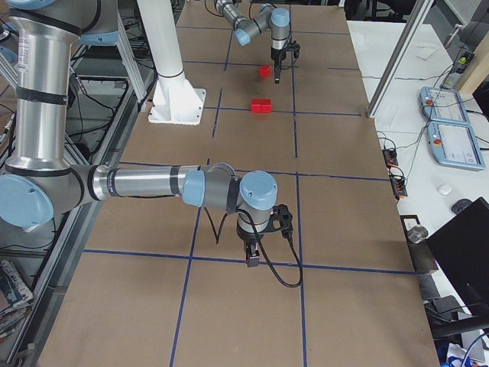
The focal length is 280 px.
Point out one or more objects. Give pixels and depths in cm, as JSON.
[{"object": "metal cup", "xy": [416, 235], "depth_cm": 108.5}, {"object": "brown paper mat", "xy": [179, 287], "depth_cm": 96.5}, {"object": "black monitor", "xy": [461, 247], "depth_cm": 85.5}, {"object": "aluminium frame post", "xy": [419, 11], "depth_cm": 102.0}]
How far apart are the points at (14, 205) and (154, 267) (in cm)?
52.6
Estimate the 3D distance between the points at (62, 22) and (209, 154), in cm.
81.5
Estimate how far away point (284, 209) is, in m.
0.705
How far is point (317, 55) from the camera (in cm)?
177.1
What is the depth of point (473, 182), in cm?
134.2
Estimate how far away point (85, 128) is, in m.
2.420
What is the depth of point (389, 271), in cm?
99.5
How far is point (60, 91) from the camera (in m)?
0.574
